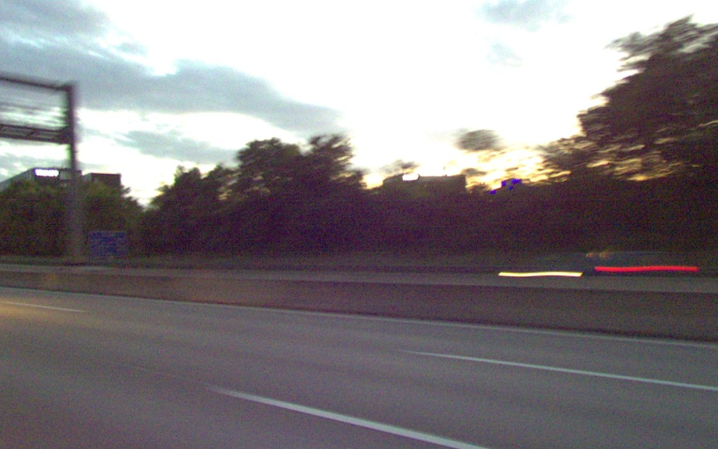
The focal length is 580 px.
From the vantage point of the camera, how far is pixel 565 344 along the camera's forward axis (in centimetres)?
973

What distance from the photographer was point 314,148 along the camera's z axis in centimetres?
5303

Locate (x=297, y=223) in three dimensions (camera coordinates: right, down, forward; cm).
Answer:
(-551, -6, 5150)

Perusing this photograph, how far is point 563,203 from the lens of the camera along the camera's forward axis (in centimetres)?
3778

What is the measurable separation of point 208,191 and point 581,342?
2236 inches

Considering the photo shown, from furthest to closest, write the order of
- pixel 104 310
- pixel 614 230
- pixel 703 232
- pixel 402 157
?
pixel 402 157 > pixel 614 230 > pixel 703 232 > pixel 104 310

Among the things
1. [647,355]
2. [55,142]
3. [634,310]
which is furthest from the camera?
[55,142]

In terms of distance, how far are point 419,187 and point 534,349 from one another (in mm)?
45655

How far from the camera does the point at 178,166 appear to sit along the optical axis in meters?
72.7

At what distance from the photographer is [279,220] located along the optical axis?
5599 cm

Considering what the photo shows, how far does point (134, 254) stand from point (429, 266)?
50777 millimetres

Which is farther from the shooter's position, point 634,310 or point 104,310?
point 104,310

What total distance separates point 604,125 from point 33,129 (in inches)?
1280

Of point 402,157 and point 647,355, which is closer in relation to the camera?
point 647,355

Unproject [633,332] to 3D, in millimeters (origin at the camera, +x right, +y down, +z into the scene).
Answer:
(5183, 1984, 10980)

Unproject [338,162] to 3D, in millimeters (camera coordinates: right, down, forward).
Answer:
(-1837, -5415, 52600)

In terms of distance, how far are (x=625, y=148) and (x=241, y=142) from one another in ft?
121

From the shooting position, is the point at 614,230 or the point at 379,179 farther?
the point at 379,179

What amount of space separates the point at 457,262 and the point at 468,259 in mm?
780

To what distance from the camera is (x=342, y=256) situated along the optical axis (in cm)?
4823

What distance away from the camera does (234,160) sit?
2298 inches

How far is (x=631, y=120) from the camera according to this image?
112 feet

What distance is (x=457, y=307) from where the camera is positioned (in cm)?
1339
